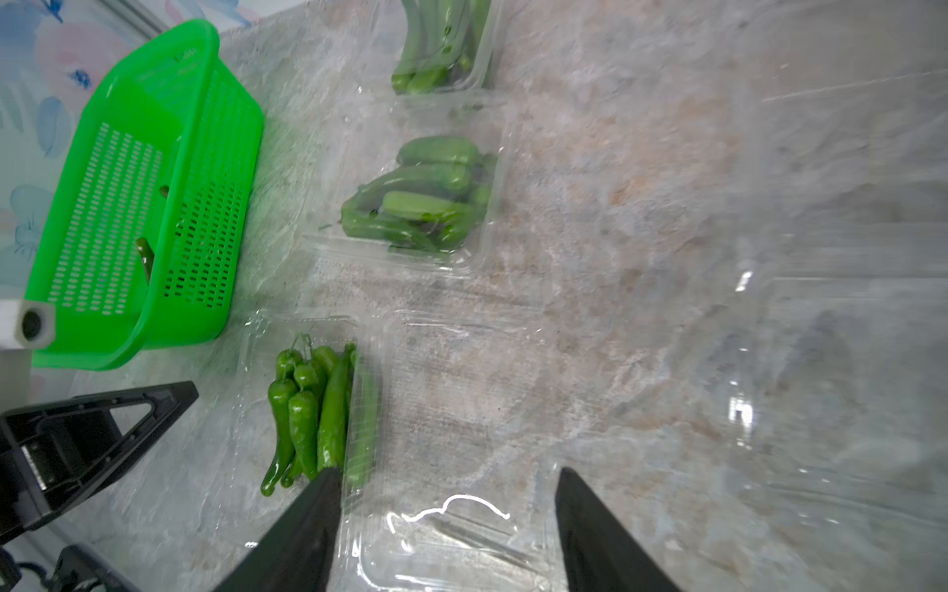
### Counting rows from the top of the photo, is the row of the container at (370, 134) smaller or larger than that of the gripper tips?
The row number is smaller for the container at (370, 134).

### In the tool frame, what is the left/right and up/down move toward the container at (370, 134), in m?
Go 0.10 m left and 0.07 m up.

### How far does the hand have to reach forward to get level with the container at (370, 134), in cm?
Approximately 35 cm.

